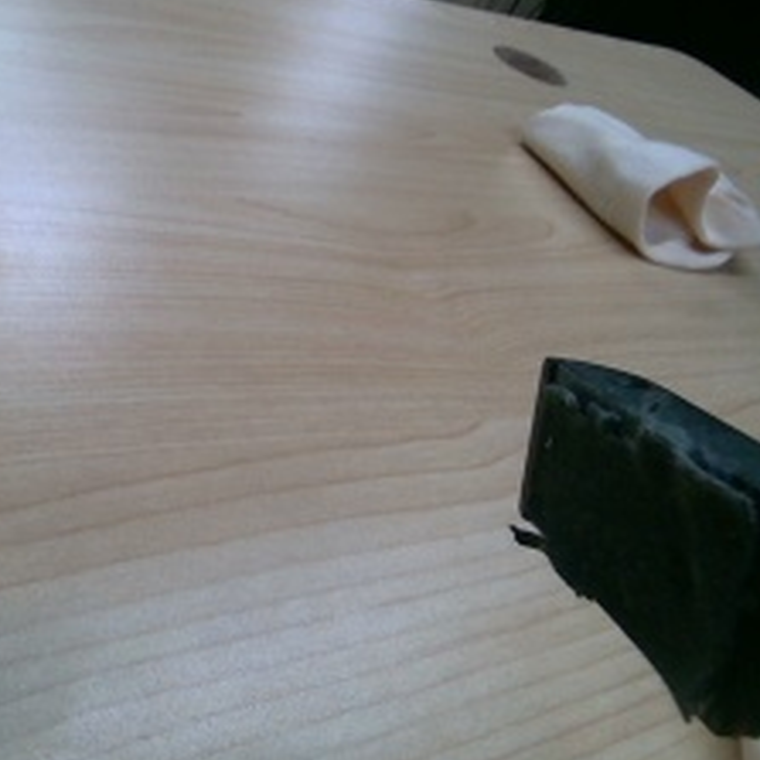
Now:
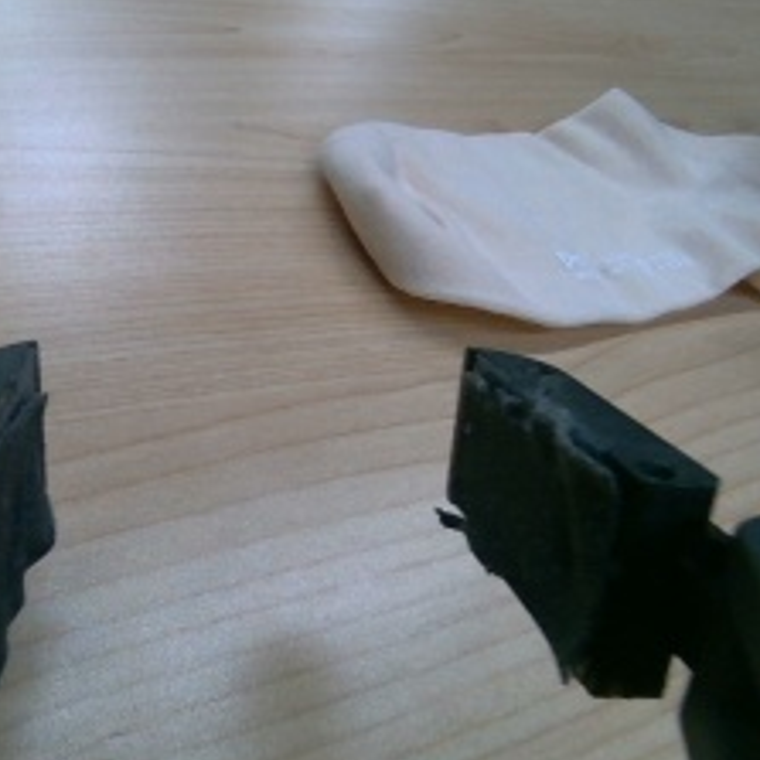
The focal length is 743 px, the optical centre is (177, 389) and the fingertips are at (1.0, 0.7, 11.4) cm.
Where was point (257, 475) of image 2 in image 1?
[263, 514]
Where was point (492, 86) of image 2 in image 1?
[463, 181]
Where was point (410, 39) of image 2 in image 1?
[390, 133]
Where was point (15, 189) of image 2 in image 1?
[41, 244]
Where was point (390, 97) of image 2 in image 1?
[375, 184]
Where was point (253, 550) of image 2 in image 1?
[261, 578]
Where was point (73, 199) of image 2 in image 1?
[94, 256]
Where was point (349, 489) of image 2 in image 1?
[347, 530]
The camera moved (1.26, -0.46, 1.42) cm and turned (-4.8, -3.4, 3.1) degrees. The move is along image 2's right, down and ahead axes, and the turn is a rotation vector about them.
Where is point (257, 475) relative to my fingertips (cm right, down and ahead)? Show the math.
Same point in image 1: (263, 514)
Lens distortion: small
With the camera's turn undone = (263, 514) rotated by (4.8, 3.4, -3.1) degrees = (312, 446)
Disparity in x = 312 − 257 = 55 px
Pixels from centre = 312 − 177 = 135 px
Depth = (focal length × move right − pixels from centre × move ahead) ÷ disparity = (743 × 1.26 − 135 × 1.42) ÷ 55 = (936.18 − 191.7) ÷ 55 = 744.48 ÷ 55 = 13.5 cm
Right of the camera = (x − centre x) × depth ÷ focal length = (257 − 177) × 13.5 ÷ 743 = 1.5 cm
Down from the camera = (y − centre y) × depth ÷ focal length = (475 − 389) × 13.5 ÷ 743 = 1.6 cm
From the fingertips = (right, down, depth) − fingertips = (1.5, 1.6, 13.5) − (1.0, 0.7, 11.4) = (0.5, 0.9, 2.1) cm
Between the fingers? no
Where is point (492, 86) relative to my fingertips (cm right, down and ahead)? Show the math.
Same point in image 1: (463, 181)
Lens distortion: small
With the camera's turn undone = (463, 181) rotated by (4.8, 3.4, -3.1) degrees = (510, 88)
Disparity in x = 510 − 492 = 18 px
Pixels from centre = 510 − 177 = 333 px
Depth = (focal length × move right − pixels from centre × move ahead) ÷ disparity = (743 × 1.26 − 333 × 1.42) ÷ 18 = (936.18 − 472.86) ÷ 18 = 463.32 ÷ 18 = 25.7 cm
Right of the camera ≈ 11.0 cm
Down from the camera ≈ -10.6 cm
From the fingertips = (right, down, depth) − fingertips = (11.0, -10.6, 25.7) − (1.0, 0.7, 11.4) = (10.0, -11.3, 14.3) cm
Between the fingers? no
